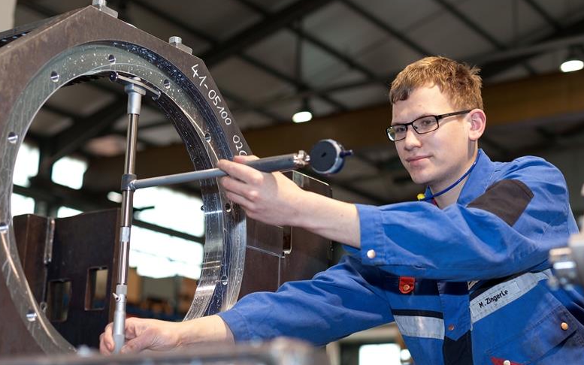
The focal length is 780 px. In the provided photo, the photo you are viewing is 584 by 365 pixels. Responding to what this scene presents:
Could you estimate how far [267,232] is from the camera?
1611 millimetres

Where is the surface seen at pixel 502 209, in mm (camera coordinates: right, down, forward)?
(348, 44, 1293)

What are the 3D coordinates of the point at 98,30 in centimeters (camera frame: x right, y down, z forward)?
(-31, -25, 126)

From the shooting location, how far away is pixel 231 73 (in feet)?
24.9

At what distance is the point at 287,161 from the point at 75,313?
2.43 ft

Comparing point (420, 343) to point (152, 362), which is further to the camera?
point (420, 343)

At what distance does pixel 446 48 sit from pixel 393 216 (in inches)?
263

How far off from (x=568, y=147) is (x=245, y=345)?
31.3 feet

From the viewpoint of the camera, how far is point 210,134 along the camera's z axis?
1549 millimetres

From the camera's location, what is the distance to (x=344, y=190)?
1003 centimetres

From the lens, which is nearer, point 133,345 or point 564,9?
point 133,345

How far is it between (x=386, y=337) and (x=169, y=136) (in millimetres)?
3933

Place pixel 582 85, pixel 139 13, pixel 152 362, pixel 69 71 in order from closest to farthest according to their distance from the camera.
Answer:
pixel 152 362, pixel 69 71, pixel 582 85, pixel 139 13

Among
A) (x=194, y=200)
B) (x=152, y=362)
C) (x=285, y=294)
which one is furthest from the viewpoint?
(x=194, y=200)

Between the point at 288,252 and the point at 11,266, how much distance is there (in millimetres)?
712

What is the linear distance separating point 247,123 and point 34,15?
2666 millimetres

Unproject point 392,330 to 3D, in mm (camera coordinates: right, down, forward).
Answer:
(1268, 1869, 9858)

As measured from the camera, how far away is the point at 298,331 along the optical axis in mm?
1557

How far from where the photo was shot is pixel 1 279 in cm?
104

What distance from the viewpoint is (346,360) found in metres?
10.7

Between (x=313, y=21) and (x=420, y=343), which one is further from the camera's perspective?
(x=313, y=21)

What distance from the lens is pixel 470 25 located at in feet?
24.1

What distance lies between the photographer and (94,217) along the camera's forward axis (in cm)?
161
